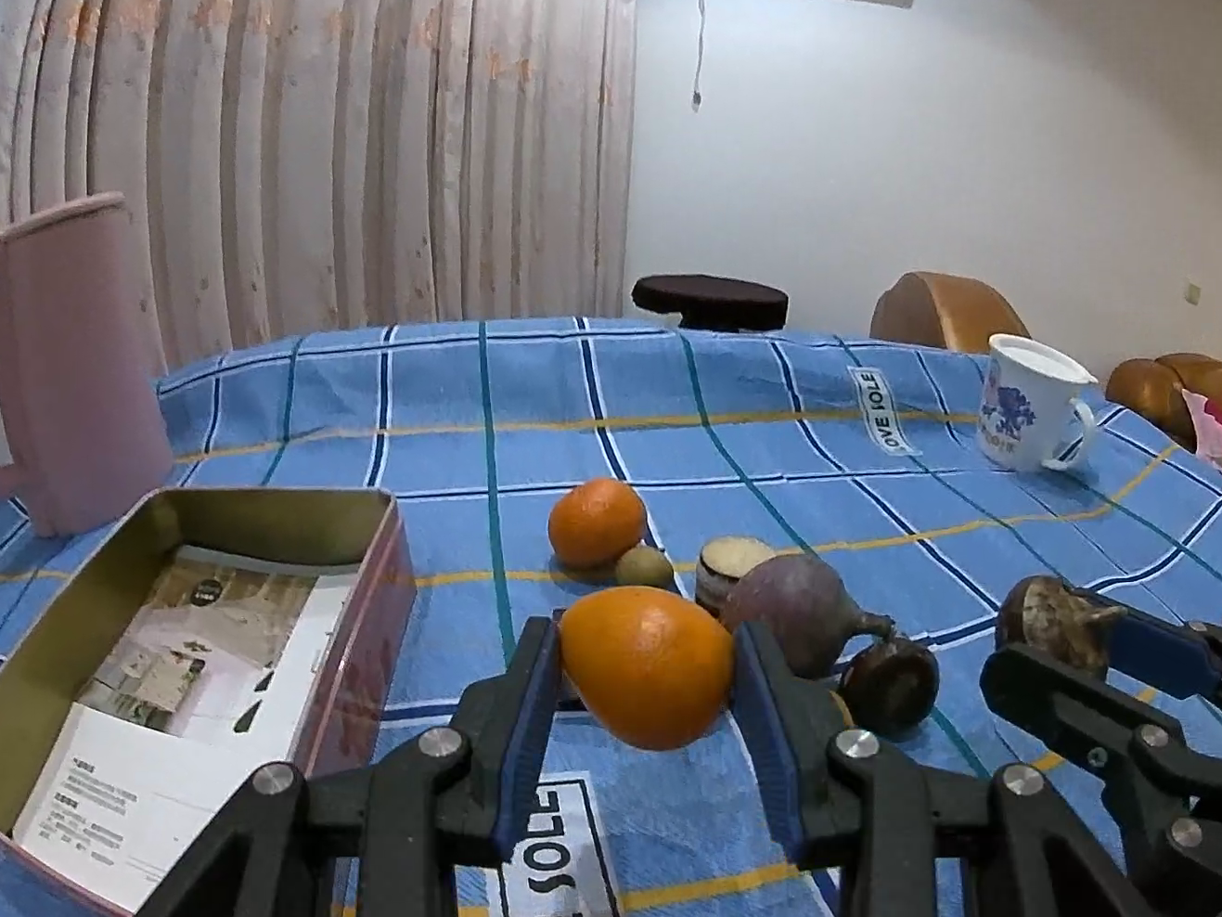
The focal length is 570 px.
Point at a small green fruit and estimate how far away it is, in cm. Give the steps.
Location: (642, 565)
Opposite edges: (616, 563), (672, 568)
Span in the image = sqrt((672 - 616)**2 + (568 - 563)**2) = 56 px
Actual span ~ 2.4 cm
Distance from the camera = focal length * actual span / span in the image = 570 * 2.4 / 56 = 24.4 cm
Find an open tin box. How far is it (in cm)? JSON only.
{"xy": [359, 582], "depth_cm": 17.5}
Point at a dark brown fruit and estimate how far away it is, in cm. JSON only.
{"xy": [893, 684], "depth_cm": 17.5}
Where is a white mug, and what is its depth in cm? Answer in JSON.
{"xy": [1027, 406], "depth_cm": 38.0}
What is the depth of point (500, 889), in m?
0.13
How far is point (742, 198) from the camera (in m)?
2.33
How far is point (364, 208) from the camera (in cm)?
112.7
